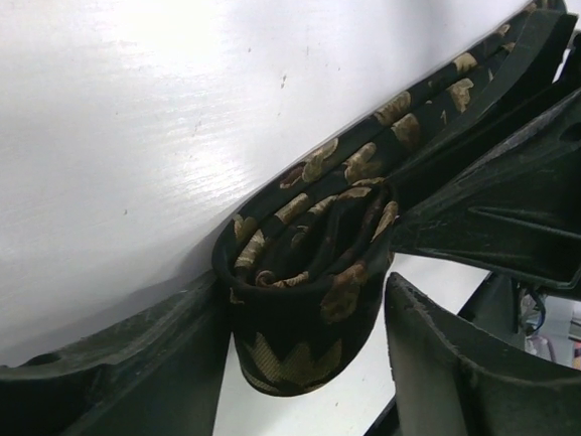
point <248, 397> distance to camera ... 17.0 centimeters
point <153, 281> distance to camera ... 13.6 centimeters
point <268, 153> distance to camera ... 16.6 centimeters
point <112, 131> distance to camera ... 12.3 centimeters
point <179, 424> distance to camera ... 9.9 centimeters
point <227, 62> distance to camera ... 14.9 centimeters
